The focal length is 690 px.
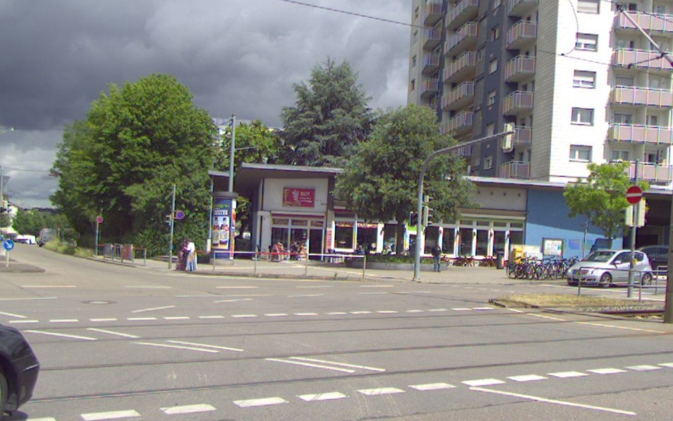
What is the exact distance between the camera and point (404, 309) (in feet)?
48.8

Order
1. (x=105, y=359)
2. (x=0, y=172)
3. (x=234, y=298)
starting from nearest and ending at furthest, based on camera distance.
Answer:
(x=105, y=359), (x=234, y=298), (x=0, y=172)

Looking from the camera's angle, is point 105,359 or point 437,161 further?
point 437,161

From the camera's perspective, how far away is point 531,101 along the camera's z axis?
5761 centimetres

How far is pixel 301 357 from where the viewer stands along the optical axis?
28.1 ft

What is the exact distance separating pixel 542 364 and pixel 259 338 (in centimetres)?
386

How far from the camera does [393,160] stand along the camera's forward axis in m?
39.5

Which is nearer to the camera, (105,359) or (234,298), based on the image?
(105,359)

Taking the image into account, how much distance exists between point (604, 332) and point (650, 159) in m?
47.2

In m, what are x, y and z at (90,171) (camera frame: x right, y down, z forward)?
(-19.33, -2.96, 53.75)

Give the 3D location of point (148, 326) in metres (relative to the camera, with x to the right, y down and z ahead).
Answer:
(-3.02, 1.78, 10.92)

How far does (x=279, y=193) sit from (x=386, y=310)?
35.5 meters

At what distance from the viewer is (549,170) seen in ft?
179

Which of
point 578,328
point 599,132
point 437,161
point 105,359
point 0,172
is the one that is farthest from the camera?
point 599,132

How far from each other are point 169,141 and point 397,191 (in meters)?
22.6

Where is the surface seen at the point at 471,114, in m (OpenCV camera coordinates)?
(12.74, -8.81, 67.43)

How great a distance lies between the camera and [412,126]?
131ft

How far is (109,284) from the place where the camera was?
761 inches

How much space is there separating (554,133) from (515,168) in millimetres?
4515

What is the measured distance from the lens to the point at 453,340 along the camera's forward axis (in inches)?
425

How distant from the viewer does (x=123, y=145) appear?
52581 millimetres

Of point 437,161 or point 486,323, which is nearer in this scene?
point 486,323

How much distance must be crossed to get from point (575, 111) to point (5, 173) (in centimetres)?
4133
